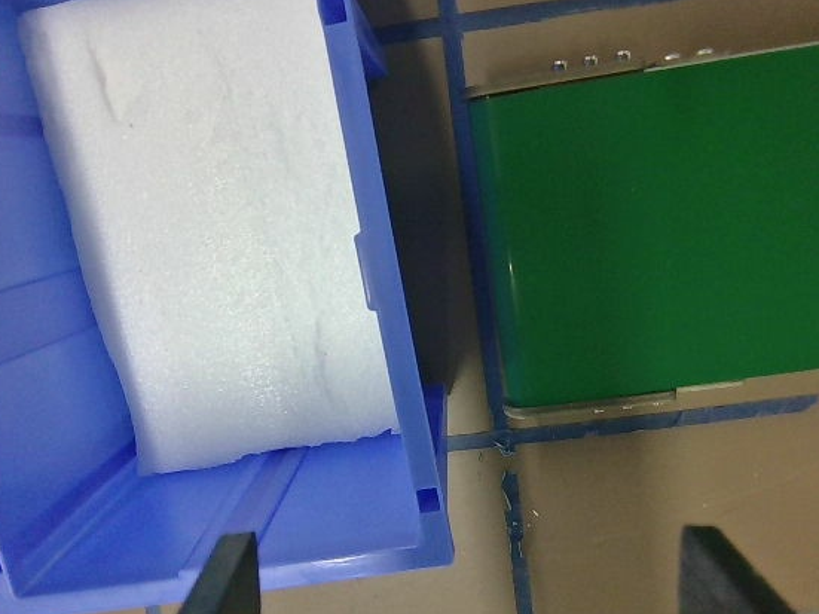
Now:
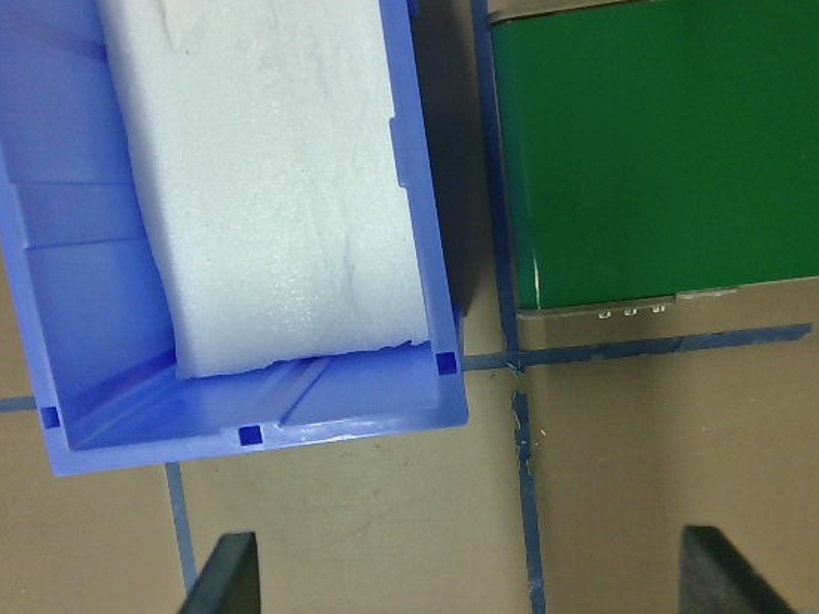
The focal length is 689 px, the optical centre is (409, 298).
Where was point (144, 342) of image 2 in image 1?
[99, 445]
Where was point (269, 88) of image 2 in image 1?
[225, 163]
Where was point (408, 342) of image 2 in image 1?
[387, 431]
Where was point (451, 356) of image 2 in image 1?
[432, 492]
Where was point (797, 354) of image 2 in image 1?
[803, 426]
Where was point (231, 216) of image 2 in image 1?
[189, 302]
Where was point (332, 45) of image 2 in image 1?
[292, 114]
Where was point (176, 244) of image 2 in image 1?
[130, 334]
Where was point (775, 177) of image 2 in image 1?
[783, 263]
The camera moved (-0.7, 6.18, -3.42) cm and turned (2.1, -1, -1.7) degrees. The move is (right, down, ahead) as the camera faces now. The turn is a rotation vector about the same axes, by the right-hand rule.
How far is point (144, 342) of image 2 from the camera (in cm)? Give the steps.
Match in image 1: (99, 445)
Lens distortion: small
With the camera's turn undone = (99, 445) rotated by (-2.1, 1, 1.7) degrees = (106, 461)
Disparity in y = 461 - 342 = 119 px
Pixels from centre = 461 - 298 = 163 px
Depth = (focal length * move down - pixels from centre * move ahead) / disparity = (689 * 6.18 - 163 * (-3.42)) / 119 = (4258.02 - (-557.46)) / 119 = 4815.48 / 119 = 40.5 cm
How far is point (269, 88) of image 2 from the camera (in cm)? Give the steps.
Match in image 1: (225, 163)
Lens distortion: small
With the camera's turn undone = (225, 163) rotated by (-2.1, 1, 1.7) degrees = (243, 184)
Disparity in y = 184 - 88 = 96 px
Pixels from centre = 184 - 298 = -114 px
Depth = (focal length * move down - pixels from centre * move ahead) / disparity = (689 * 6.18 - (-114) * (-3.42)) / 96 = (4258.02 - 389.88) / 96 = 3868.14 / 96 = 40.3 cm
